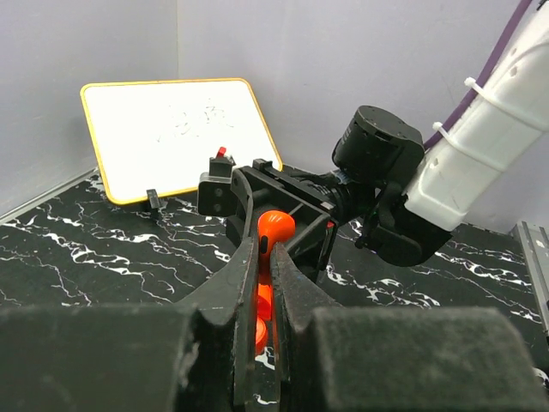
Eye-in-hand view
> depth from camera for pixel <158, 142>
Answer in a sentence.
Looking through the camera, pixel <158, 142> is about 53.9 cm away.
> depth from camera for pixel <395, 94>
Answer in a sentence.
Looking through the camera, pixel <395, 94> is about 57.7 cm away.
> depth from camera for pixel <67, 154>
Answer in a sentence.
Looking through the camera, pixel <67, 154> is about 56.8 cm away.
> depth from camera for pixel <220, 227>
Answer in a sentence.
Looking through the camera, pixel <220, 227> is about 50.6 cm away.
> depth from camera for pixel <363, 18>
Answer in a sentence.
Looking through the camera, pixel <363, 18> is about 54.1 cm away.
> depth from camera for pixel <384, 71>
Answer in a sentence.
Looking through the camera, pixel <384, 71> is about 56.7 cm away.
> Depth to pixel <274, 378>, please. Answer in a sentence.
The range from the camera to pixel <274, 378> is 33.4 cm.
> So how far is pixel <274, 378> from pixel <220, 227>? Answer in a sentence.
distance from pixel <274, 378> to pixel <220, 227> is roughly 23.5 cm
